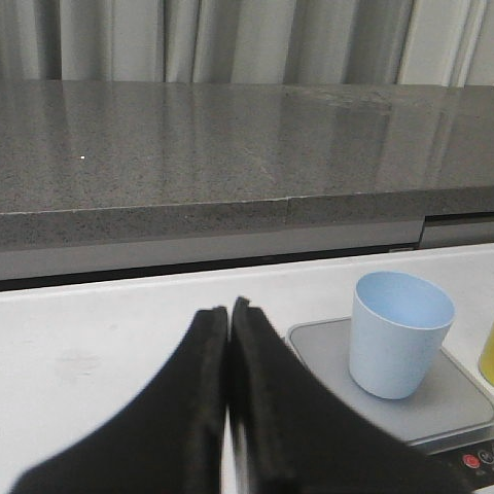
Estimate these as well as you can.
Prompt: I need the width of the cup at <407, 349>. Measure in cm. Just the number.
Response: 6.5

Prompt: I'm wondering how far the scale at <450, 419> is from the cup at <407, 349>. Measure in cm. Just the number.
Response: 7.8

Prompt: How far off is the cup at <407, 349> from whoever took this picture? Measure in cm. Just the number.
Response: 36.4

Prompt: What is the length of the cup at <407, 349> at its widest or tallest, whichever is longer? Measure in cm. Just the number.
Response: 9.9

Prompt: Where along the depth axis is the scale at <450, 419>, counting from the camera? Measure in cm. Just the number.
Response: 39.1

